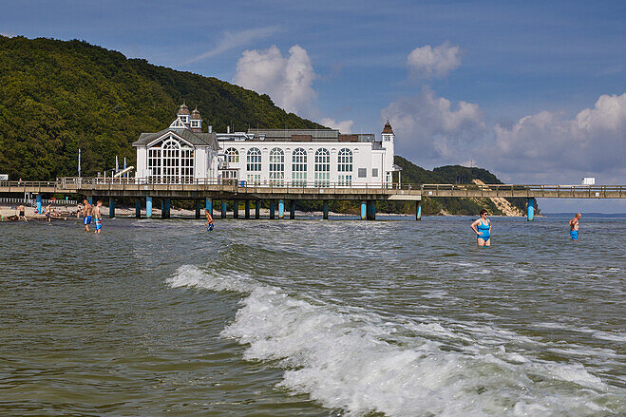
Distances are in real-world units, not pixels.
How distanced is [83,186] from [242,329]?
69.2m

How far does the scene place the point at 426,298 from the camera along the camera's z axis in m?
13.0

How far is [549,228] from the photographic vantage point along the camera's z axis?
69277mm

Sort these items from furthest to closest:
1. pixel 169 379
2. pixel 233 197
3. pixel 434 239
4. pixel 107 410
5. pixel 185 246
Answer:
1. pixel 233 197
2. pixel 434 239
3. pixel 185 246
4. pixel 169 379
5. pixel 107 410

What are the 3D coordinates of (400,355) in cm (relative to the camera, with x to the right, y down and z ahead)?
(91, 154, 712)

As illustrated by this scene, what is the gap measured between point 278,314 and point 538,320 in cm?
392

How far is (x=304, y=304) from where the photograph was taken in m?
11.3

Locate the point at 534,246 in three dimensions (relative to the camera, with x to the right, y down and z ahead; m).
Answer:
(10.61, 1.83, 32.46)

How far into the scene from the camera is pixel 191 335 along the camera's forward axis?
31.3ft

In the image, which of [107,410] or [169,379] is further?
[169,379]

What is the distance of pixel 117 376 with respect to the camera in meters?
6.97

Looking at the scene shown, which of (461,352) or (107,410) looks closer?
(107,410)

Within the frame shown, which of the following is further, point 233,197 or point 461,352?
point 233,197

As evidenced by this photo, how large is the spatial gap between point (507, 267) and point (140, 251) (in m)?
13.8

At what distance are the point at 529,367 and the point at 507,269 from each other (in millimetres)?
13399

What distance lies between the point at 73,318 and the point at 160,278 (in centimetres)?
614

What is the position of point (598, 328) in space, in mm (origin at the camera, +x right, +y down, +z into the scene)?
(4028, 1688, 9490)

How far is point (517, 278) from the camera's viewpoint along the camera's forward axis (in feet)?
55.5

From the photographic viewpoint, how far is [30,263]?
20098 mm

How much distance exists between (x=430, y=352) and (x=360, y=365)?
76 centimetres

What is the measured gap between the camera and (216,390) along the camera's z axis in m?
6.61

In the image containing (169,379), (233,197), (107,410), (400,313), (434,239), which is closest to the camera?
(107,410)

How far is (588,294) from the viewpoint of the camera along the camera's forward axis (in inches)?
528
